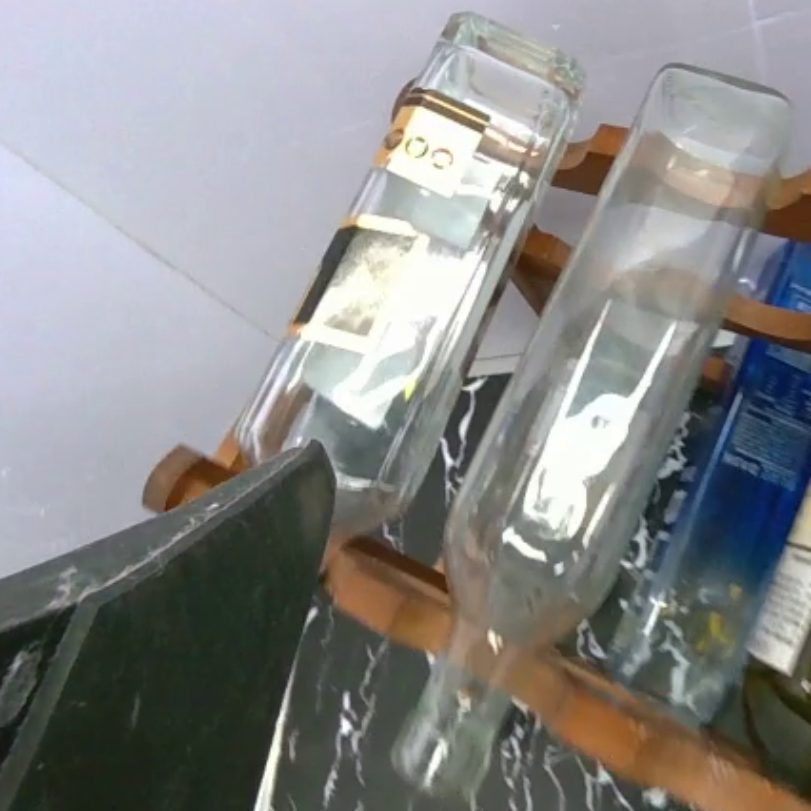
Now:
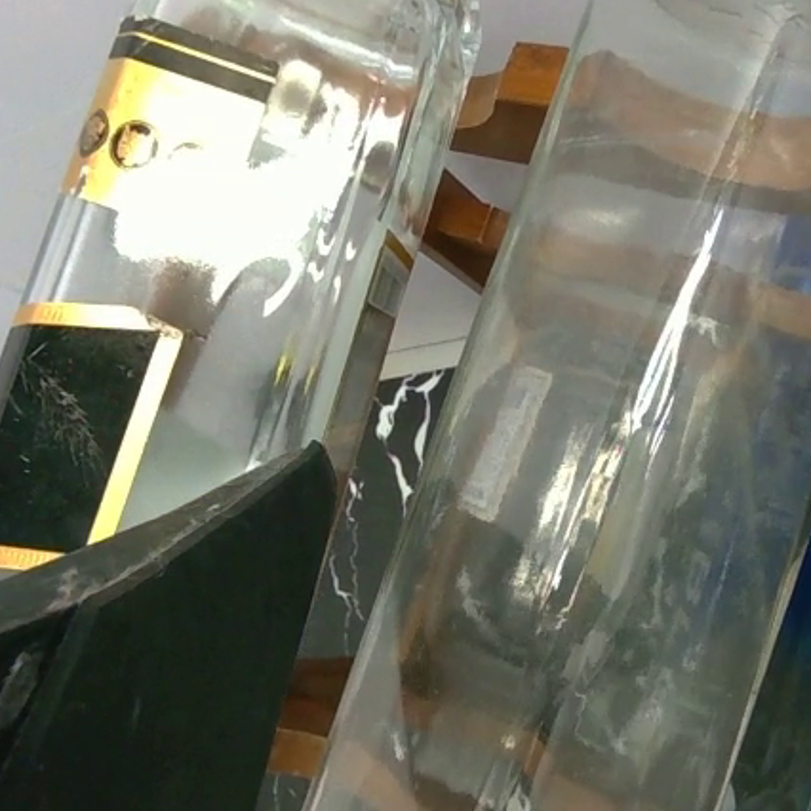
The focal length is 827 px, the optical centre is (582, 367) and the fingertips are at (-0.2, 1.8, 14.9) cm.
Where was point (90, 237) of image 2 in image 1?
[387, 187]
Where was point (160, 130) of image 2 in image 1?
[429, 142]
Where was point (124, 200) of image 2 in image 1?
[407, 173]
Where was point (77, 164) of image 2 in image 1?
[383, 153]
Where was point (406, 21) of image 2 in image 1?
[549, 107]
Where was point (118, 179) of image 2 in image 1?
[406, 162]
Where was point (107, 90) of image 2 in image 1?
[405, 119]
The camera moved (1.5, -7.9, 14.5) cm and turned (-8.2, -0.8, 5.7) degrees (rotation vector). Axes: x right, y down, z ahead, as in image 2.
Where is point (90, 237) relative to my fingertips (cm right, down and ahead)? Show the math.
Same point in image 1: (387, 187)
Lens distortion: small
Corrected for the turn = (387, 187) rotated by (8.2, 0.8, -5.7) degrees = (368, 80)
Parallax in x = 368 − 90 = 278 px
Pixels from centre = 368 − 582 = -214 px
Depth = (focal length × move right − pixels from centre × move ahead) / parallax = (827 × 1.5 − (-214) × 14.5) / 278 = (1240.5 − (-3103)) / 278 = 4343.5 / 278 = 15.6 cm
Right of the camera = (x − centre x) × depth / focal length = (90 − 582) × 15.6 / 827 = -9.3 cm
Down from the camera = (y − centre y) × depth / focal length = (237 − 367) × 15.6 / 827 = -2.5 cm
From the fingertips = (right, down, depth) − fingertips = (-9.3, -2.5, 15.6) − (-0.2, 1.8, 14.9) = (-9.1, -4.3, 0.7) cm
Would the fingertips close on that exact spot? no
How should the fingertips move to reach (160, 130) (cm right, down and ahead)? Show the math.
Same point in image 1: (429, 142)
Lens distortion: small
Corrected for the turn = (429, 142) rotated by (8.2, 0.8, -5.7) degrees = (405, 27)
Parallax in x = 405 − 160 = 245 px
Pixels from centre = 405 − 582 = -177 px
Depth = (focal length × move right − pixels from centre × move ahead) / parallax = (827 × 1.5 − (-177) × 14.5) / 245 = (1240.5 − (-2566.5)) / 245 = 3807 / 245 = 15.5 cm
Right of the camera = (x − centre x) × depth / focal length = (160 − 582) × 15.5 / 827 = -7.9 cm
Down from the camera = (y − centre y) × depth / focal length = (130 − 367) × 15.5 / 827 = -4.4 cm
From the fingertips = (right, down, depth) − fingertips = (-7.9, -4.4, 15.5) − (-0.2, 1.8, 14.9) = (-7.7, -6.2, 0.6) cm
Would the fingertips close on that exact spot? no
